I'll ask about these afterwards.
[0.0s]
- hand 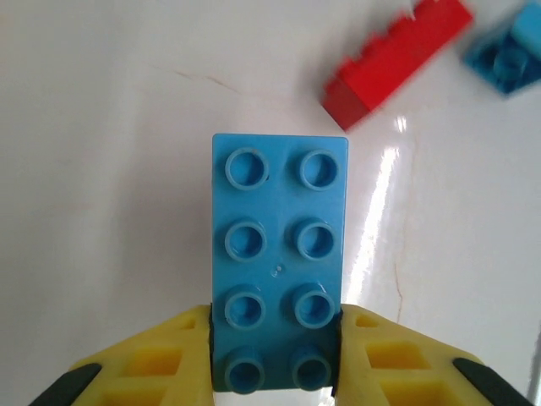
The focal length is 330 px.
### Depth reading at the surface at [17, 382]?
about 14.0 cm

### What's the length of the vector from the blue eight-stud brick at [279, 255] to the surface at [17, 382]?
about 14.1 cm

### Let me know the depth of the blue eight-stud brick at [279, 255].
about 7.8 cm

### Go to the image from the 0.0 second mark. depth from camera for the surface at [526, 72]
about 15.6 cm

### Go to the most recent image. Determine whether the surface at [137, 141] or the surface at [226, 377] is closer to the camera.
the surface at [226, 377]

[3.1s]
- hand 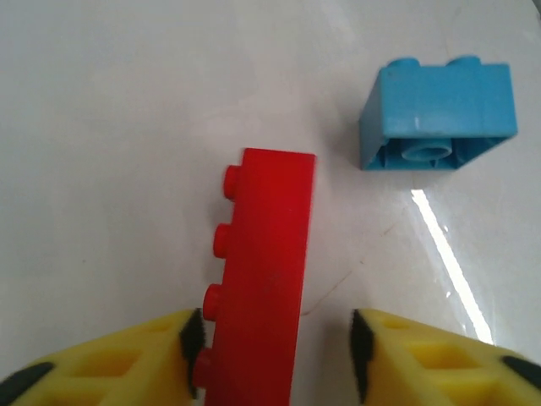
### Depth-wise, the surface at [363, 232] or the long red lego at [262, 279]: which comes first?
the long red lego at [262, 279]

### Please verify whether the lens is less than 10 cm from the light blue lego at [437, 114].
yes

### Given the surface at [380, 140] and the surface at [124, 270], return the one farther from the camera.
the surface at [124, 270]

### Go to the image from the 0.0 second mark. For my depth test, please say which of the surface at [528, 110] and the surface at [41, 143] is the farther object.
the surface at [528, 110]

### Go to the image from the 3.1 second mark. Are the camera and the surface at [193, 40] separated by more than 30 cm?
no

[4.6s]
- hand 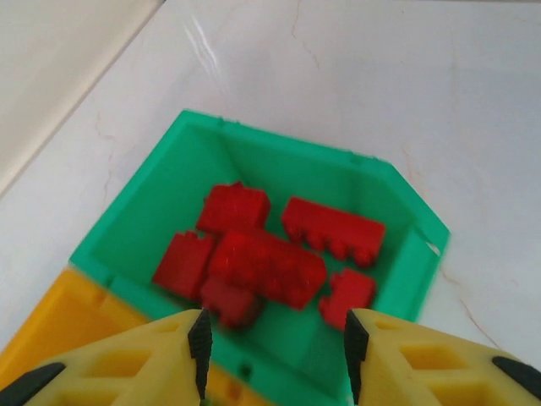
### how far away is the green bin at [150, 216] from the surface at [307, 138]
about 14.6 cm

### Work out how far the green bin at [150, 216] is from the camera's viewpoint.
about 21.0 cm

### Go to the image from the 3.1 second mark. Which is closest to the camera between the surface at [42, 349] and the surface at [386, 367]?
the surface at [386, 367]

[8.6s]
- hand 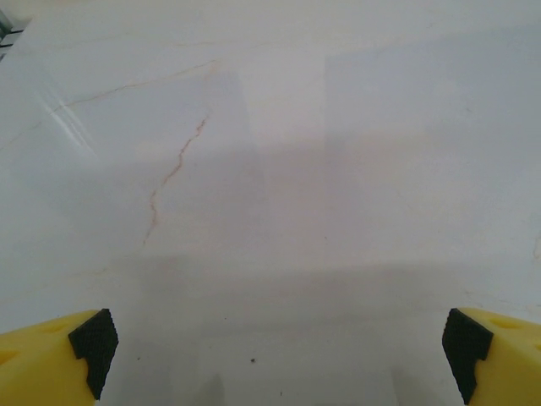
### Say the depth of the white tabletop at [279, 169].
about 18.8 cm

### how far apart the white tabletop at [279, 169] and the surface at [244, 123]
about 4.7 cm

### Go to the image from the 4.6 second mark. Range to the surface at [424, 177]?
about 24.3 cm

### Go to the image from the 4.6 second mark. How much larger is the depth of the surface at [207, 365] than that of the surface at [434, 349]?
about 2.3 cm

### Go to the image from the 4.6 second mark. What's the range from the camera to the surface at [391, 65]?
about 30.1 cm

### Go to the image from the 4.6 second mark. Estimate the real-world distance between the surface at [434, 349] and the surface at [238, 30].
about 39.7 cm

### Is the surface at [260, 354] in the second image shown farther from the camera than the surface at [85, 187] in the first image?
no

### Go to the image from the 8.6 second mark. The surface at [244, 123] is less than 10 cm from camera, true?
no

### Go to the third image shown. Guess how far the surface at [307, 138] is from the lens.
about 28.6 cm

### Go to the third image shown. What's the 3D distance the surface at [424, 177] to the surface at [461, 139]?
about 4.3 cm

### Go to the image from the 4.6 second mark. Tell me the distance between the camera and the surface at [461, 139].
about 24.9 cm

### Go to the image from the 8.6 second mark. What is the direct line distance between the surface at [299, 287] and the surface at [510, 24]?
about 24.6 cm

